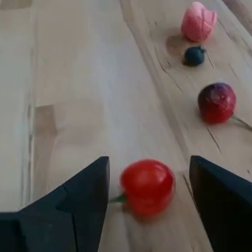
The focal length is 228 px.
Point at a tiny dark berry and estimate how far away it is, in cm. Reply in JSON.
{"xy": [194, 55], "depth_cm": 16.4}
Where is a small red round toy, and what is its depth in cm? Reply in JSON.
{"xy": [146, 185], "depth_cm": 10.3}
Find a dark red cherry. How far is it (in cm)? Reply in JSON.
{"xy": [217, 102], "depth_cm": 13.1}
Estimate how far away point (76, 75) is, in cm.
16.8
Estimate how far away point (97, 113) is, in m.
0.15
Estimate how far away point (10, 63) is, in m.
0.18
